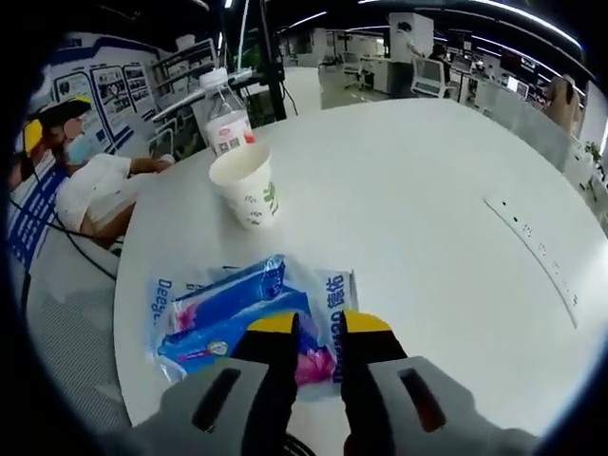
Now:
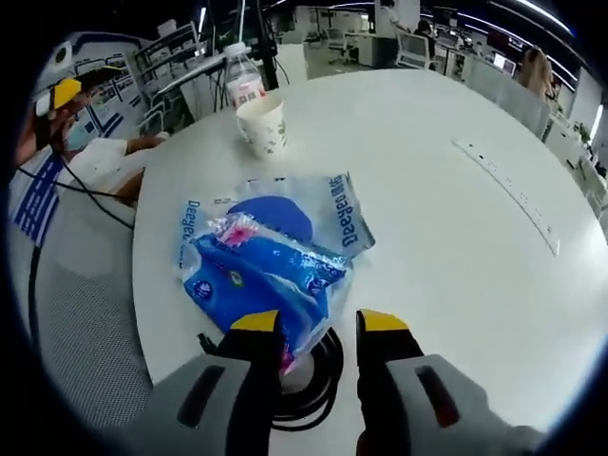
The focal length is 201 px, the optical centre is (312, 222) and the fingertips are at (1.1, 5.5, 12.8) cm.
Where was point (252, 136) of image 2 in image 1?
[231, 204]
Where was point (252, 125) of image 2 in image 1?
[229, 192]
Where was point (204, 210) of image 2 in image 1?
[175, 294]
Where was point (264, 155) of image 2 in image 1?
[249, 226]
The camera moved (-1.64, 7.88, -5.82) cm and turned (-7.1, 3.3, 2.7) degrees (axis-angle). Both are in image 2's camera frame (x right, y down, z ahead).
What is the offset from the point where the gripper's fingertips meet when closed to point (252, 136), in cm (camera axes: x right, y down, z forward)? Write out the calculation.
Same point in image 1: (231, 204)
Lens distortion: too large to triangulate
Depth by eye: about 24.3 cm
Right of the camera: about -8.1 cm
Down from the camera: about -11.5 cm
Offset = (right, down, depth) - fingertips = (-8.1, -11.5, 24.3) - (1.1, 5.5, 12.8) = (-9.2, -17.0, 11.5) cm
Between the fingers? no
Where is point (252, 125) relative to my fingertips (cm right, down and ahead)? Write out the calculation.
Same point in image 1: (229, 192)
Lens distortion: too large to triangulate
Depth by eye: about 22.5 cm
Right of the camera: about -7.6 cm
Down from the camera: about -12.2 cm
Offset = (right, down, depth) - fingertips = (-7.6, -12.2, 22.5) - (1.1, 5.5, 12.8) = (-8.7, -17.7, 9.7) cm
Between the fingers? no
